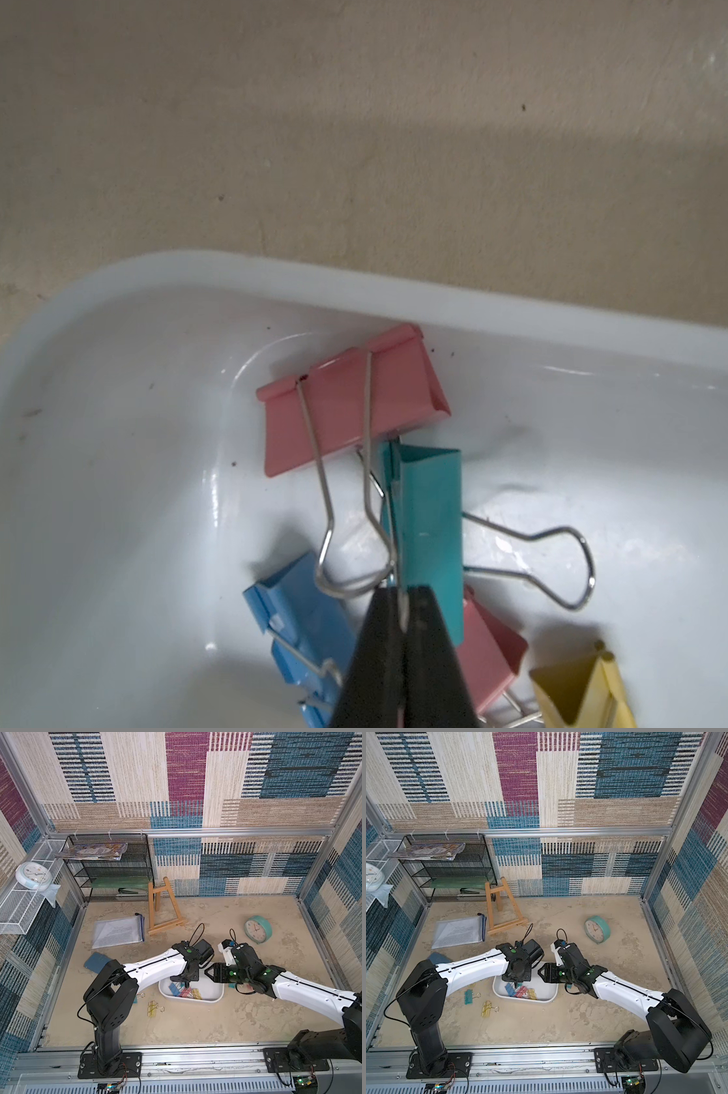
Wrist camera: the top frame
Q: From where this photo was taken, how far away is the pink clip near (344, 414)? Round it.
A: 0.12 m
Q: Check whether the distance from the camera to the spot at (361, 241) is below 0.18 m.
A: yes
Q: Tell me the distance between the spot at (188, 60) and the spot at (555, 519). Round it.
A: 0.15 m
